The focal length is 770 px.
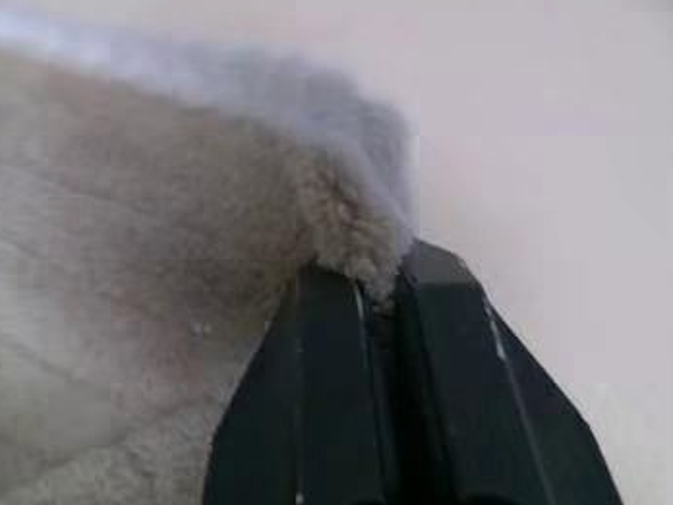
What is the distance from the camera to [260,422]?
66 millimetres

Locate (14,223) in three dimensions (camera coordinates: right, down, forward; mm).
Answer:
(-45, -4, 105)

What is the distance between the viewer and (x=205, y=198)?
0.334ft

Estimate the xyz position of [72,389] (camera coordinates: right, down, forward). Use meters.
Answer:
(-0.033, 0.017, 0.096)

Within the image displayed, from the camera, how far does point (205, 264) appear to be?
10.1 cm

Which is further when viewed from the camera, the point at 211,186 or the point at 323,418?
the point at 211,186

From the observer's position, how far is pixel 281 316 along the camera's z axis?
0.251 ft

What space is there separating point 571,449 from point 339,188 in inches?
1.42

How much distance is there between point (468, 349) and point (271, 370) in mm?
18

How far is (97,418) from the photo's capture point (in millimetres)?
93

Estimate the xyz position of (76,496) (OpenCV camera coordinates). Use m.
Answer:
(-0.029, 0.027, 0.085)

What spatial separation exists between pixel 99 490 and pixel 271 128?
4.8 centimetres

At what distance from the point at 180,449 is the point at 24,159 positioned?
4.9 cm

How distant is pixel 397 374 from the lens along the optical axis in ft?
0.241

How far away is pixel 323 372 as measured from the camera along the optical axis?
69 millimetres

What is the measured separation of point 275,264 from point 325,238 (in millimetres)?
12

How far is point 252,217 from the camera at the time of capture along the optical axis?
0.098 metres

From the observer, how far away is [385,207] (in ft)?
0.286

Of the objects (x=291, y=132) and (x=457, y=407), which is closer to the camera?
(x=457, y=407)

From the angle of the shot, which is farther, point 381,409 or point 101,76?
point 101,76
